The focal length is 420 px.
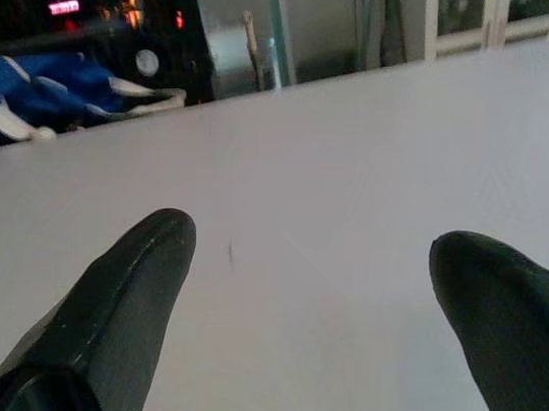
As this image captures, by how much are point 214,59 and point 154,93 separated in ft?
1.214

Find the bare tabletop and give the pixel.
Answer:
[339,173]

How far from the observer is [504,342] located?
2.96 inches

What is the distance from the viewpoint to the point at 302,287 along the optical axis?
0.234 meters

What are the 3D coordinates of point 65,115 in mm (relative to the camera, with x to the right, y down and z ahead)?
(-378, -164, 758)

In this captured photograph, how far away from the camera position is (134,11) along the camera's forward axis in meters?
1.116

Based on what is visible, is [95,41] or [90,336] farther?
[95,41]

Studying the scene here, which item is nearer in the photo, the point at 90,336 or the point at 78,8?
the point at 90,336

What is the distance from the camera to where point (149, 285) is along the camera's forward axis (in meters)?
0.079

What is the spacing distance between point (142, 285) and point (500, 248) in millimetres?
69

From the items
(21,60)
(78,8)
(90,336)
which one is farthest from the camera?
(78,8)

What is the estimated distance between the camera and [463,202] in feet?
0.952

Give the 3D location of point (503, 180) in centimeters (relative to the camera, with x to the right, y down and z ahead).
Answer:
(17.2, -1.9, 30.7)

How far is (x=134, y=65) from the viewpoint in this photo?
2.985ft

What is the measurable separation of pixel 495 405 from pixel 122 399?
0.069 metres

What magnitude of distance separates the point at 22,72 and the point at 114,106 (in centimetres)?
15.4

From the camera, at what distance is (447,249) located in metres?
0.094

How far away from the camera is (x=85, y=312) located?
0.063 meters
